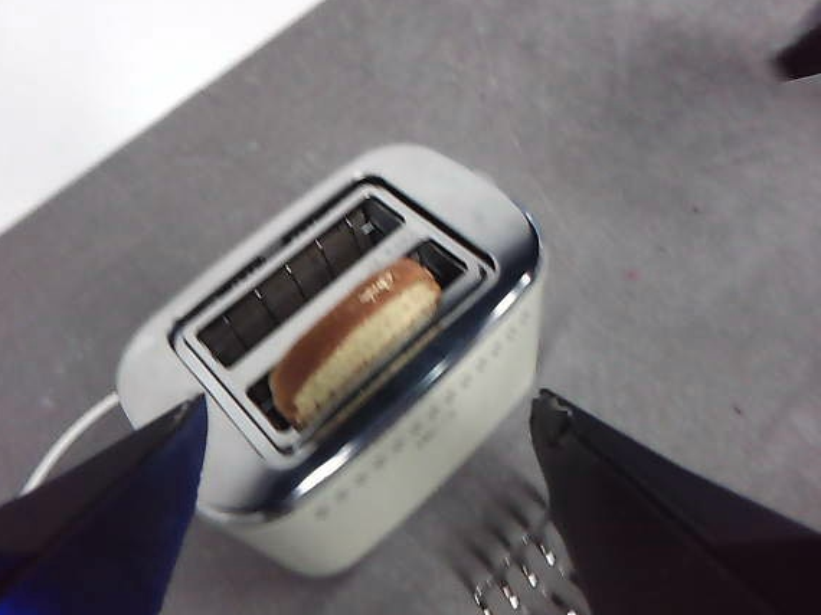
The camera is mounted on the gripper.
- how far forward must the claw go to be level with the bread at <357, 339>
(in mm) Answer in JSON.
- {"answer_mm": 175}
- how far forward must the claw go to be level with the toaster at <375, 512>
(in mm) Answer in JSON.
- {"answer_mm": 221}
